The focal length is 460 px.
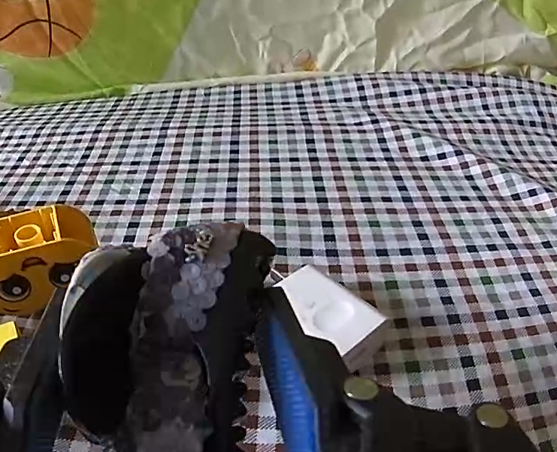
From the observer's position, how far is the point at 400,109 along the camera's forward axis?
37.9 cm

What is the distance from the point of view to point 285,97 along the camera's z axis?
15.68 inches

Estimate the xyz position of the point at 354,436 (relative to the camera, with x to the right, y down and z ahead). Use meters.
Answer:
(0.015, 0.036, 0.075)

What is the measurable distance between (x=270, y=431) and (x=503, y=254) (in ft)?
0.535

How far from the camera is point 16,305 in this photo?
0.617 feet

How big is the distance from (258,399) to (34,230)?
0.126 m

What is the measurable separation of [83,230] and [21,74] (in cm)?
27.3

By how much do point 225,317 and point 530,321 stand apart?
17.6cm

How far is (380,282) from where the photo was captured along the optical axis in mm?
227

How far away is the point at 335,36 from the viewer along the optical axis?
400 mm

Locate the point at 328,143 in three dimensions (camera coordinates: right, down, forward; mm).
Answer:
(38, -59, 336)

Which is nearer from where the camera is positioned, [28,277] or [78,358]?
[78,358]

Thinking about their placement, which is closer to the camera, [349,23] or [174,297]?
[174,297]

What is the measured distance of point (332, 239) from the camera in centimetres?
25.2

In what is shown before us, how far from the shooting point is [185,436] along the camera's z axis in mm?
88

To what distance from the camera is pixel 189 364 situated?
3.71 inches

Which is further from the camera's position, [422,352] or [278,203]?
[278,203]
